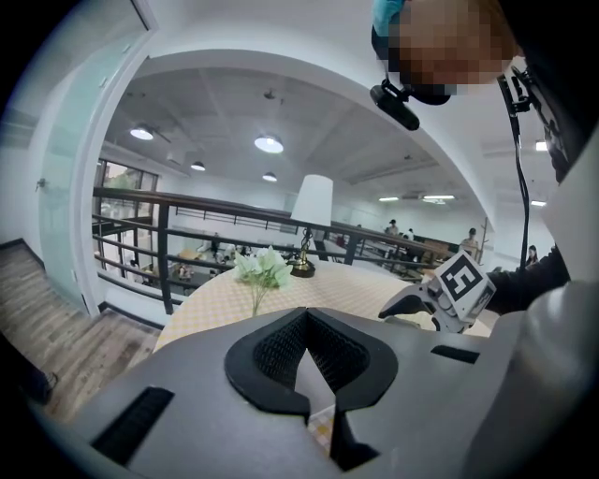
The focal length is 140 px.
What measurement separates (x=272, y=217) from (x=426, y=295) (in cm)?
77.5

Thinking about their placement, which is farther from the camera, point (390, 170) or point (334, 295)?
point (390, 170)

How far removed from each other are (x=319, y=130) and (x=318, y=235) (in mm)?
4057

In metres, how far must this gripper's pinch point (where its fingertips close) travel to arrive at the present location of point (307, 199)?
0.419

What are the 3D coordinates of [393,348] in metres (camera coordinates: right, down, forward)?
(0.039, 0.048, 0.045)

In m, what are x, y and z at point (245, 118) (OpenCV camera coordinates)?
(-1.341, -2.832, 2.622)

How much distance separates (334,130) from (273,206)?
334.6 centimetres

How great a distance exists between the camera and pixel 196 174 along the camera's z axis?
4.198m

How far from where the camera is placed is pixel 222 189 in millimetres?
4623

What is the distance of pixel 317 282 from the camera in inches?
19.62

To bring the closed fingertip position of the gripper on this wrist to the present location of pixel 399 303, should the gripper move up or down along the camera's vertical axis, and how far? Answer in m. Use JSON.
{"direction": "down", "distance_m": 0.073}

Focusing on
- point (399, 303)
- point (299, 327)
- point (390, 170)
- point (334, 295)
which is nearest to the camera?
point (299, 327)

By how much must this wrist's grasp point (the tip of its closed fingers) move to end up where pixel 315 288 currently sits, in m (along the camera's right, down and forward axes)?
(0.035, 0.111, 0.335)

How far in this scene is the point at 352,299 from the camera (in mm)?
412

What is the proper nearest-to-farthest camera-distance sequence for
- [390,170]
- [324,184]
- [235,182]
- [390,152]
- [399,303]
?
[399,303]
[324,184]
[390,152]
[390,170]
[235,182]

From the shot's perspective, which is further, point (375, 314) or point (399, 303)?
point (375, 314)

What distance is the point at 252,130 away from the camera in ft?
10.119

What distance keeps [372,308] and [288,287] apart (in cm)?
26.4

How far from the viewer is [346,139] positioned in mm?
3133

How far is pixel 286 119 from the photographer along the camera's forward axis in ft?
8.836

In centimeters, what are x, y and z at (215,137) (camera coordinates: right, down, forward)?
(-253.3, -295.7, 323.7)

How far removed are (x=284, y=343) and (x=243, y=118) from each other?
4.098 metres

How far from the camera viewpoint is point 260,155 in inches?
164.00

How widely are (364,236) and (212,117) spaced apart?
4261 mm

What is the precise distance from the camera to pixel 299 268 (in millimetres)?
533

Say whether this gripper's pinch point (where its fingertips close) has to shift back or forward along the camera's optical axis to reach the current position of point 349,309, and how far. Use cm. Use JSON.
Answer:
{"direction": "forward", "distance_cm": 24.8}

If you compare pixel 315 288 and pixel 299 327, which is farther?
pixel 315 288
